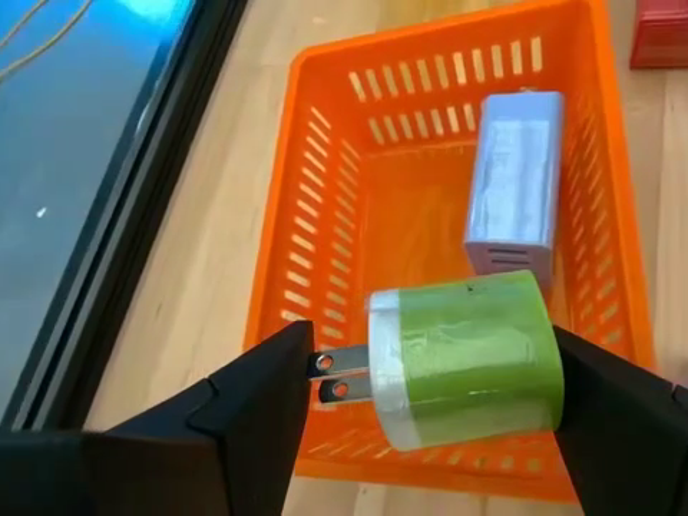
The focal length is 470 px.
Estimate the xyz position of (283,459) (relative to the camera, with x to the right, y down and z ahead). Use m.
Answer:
(-0.011, 0.037, 0.085)

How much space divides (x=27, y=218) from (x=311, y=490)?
1978 millimetres

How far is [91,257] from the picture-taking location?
0.820 ft

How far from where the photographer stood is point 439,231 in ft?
0.646

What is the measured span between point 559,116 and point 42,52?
8.651 ft

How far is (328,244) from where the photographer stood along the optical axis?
191mm

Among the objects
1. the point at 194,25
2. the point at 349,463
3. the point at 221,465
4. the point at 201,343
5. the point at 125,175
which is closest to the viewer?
the point at 221,465

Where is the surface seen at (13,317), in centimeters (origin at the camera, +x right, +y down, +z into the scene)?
(-109.3, 19.8, 161.3)

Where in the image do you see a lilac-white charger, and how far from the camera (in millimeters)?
(512, 171), 144 millimeters

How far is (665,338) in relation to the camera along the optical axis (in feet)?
0.494

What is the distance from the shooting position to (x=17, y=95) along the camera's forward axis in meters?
2.122

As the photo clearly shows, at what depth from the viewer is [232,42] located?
0.300m

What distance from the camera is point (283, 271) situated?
0.165 metres

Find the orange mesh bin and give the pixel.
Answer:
(304, 215)

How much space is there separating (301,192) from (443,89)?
0.230 feet

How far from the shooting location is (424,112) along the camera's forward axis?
7.64 inches

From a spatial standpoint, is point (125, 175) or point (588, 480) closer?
point (588, 480)

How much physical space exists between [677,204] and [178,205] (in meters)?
0.239

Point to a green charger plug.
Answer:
(462, 380)

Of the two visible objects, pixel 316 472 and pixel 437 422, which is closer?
pixel 437 422
